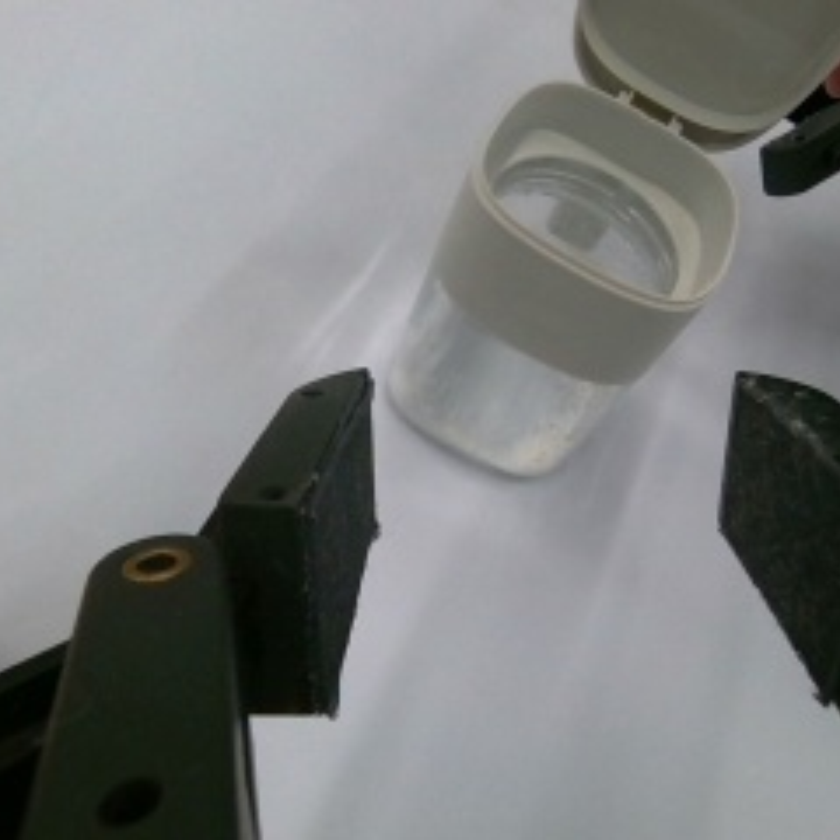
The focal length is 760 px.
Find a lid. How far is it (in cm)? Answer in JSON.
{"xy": [719, 61], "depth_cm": 22.3}
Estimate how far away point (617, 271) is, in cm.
25.1
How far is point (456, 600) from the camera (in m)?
0.243
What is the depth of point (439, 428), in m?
0.262
